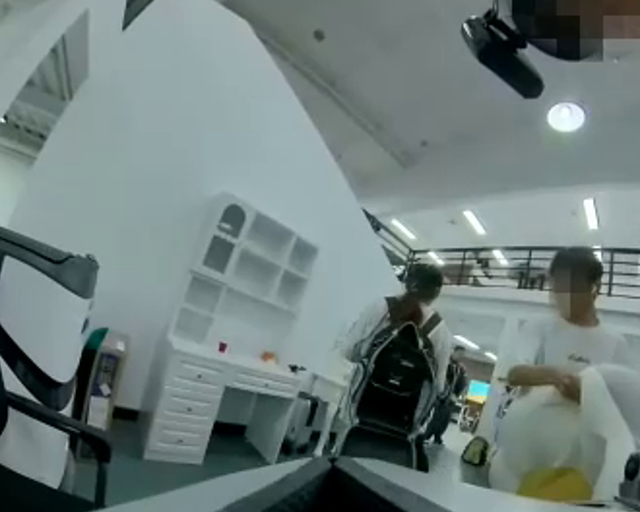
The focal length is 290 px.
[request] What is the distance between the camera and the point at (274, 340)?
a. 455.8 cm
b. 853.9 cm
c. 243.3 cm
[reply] c
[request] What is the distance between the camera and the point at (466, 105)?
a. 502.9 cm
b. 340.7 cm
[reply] a
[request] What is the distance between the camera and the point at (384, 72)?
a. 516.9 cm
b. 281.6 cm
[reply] a
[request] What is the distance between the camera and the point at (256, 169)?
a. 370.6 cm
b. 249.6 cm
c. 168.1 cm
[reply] b
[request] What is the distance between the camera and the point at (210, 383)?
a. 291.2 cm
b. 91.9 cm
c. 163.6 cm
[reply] c
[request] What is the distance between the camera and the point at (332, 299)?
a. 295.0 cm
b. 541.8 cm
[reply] a
